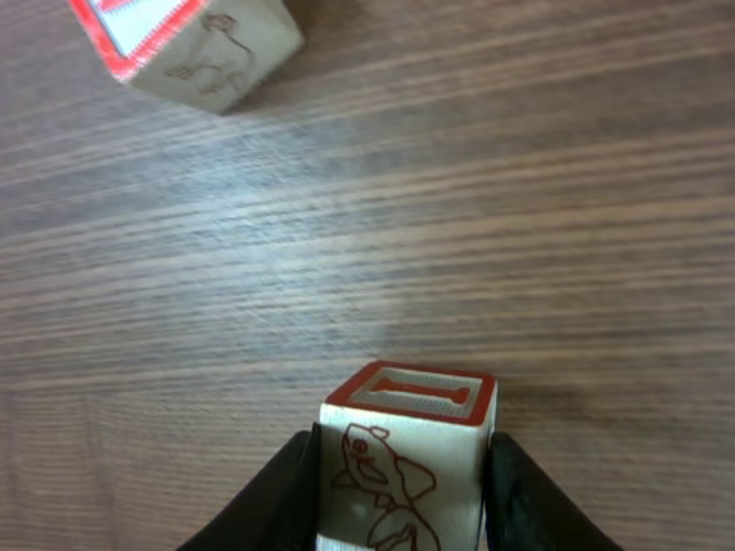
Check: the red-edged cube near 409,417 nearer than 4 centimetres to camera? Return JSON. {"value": false}
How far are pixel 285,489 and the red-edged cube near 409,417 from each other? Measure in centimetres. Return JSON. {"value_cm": 2.4}
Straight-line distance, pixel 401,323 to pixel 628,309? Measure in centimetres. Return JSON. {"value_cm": 5.0}
